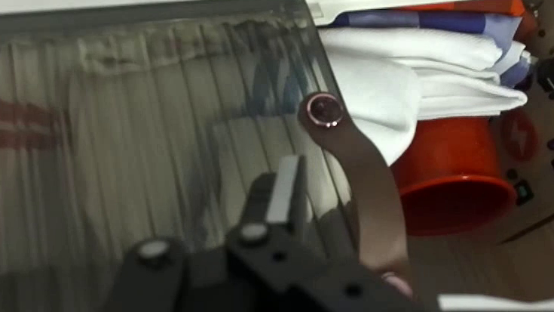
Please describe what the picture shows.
The picture shows a dark gripper in front of a transparent ribbed surface with a brownish strap attached by a round fastener, beside folded white and blue cloths and a red round-mouthed container.
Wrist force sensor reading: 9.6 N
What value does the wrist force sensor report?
9.6 N
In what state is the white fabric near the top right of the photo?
The white fabric is folded and layered.
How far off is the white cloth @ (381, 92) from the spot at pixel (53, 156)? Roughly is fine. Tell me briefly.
Best guess: 6 inches.
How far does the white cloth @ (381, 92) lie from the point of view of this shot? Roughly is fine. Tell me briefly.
Approximately 11 inches.
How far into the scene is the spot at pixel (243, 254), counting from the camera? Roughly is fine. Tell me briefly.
4 inches from the camera.
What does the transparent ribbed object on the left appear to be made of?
Clear plastic, by appearance.
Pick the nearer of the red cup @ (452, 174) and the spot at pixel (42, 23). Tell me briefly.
The closer one is the spot at pixel (42, 23).
